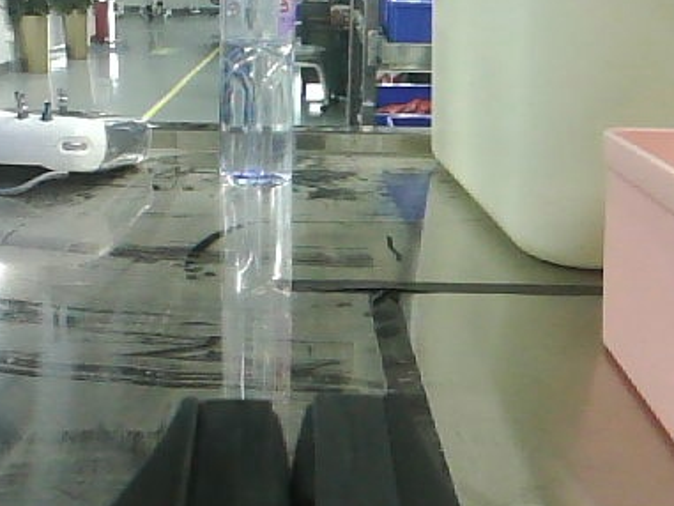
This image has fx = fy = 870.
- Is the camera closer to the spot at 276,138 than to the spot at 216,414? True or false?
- False.
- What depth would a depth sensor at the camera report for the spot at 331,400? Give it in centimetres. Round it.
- 10 cm.
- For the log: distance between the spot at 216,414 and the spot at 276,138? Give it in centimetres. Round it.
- 59 cm.
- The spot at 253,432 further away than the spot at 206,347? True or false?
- False.
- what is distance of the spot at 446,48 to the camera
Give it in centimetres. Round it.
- 69 cm.
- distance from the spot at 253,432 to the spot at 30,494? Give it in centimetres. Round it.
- 21 cm.
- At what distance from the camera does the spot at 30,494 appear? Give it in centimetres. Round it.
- 28 cm.
